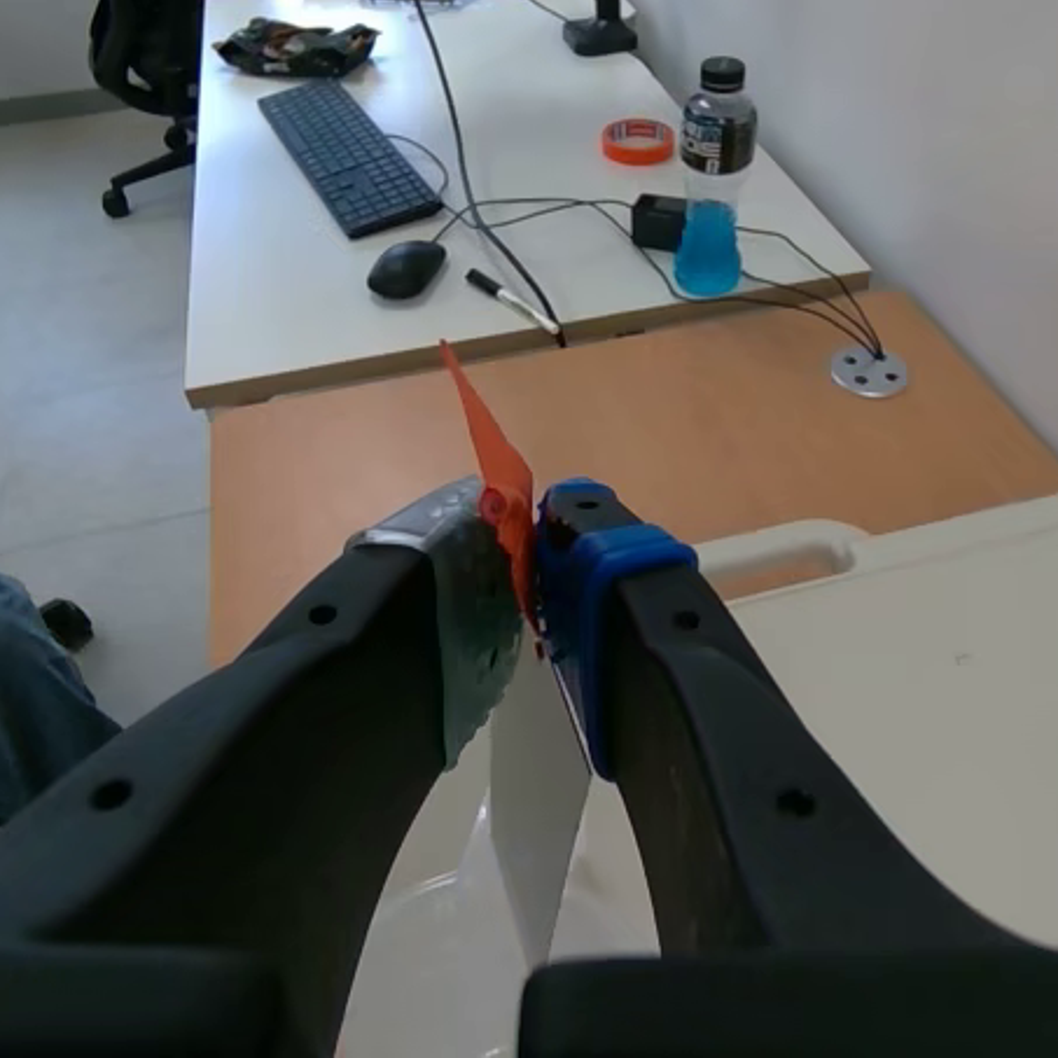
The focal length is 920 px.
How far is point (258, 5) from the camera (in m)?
1.467
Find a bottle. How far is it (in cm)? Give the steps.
Position in the image: (718, 134)
Edge pixels: (711, 296), (721, 58)
Apparent size = sqrt((721 - 711)^2 + (296 - 58)^2) = 238 px
Actual size: about 22.1 cm
Distance from the camera = focal length * actual size / apparent size = 920 * 22.1 / 238 = 85.4 cm
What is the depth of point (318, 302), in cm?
91.4
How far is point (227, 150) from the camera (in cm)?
114.3
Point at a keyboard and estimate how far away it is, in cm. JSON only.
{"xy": [370, 188], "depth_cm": 104.5}
